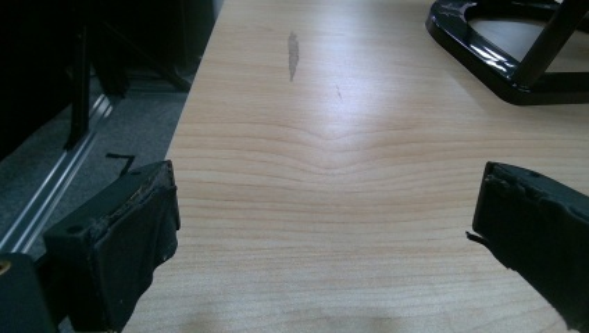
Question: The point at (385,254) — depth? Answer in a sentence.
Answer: From the viewpoint of this photo, the point at (385,254) is 135mm away.

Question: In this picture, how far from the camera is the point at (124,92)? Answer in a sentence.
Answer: Seen from the camera, the point at (124,92) lies at a depth of 1312mm.

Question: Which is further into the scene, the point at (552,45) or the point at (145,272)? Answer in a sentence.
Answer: Comparing the point at (145,272) and the point at (552,45), the more distant object is the point at (552,45).

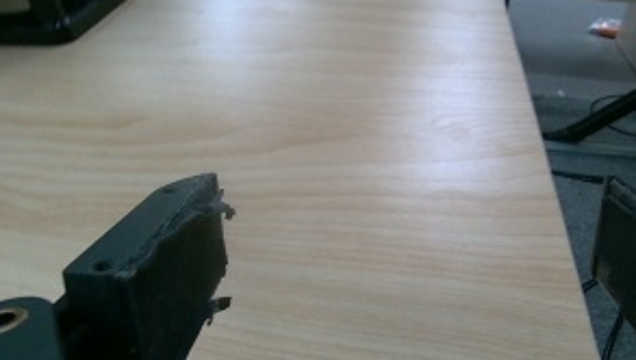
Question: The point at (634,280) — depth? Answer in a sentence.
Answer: From the viewpoint of this photo, the point at (634,280) is 76mm away.

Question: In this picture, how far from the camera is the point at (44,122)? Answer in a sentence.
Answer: Seen from the camera, the point at (44,122) lies at a depth of 250mm.

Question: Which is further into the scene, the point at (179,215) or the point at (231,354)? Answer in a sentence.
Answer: Comparing the point at (231,354) and the point at (179,215), the more distant object is the point at (231,354).

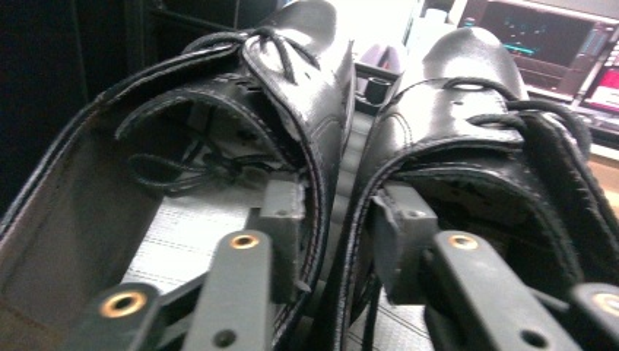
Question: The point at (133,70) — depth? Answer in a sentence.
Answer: From the viewpoint of this photo, the point at (133,70) is 1163mm away.

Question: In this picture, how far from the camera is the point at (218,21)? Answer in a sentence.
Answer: Seen from the camera, the point at (218,21) lies at a depth of 1114mm.

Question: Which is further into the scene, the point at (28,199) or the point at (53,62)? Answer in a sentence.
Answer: Comparing the point at (53,62) and the point at (28,199), the more distant object is the point at (53,62).

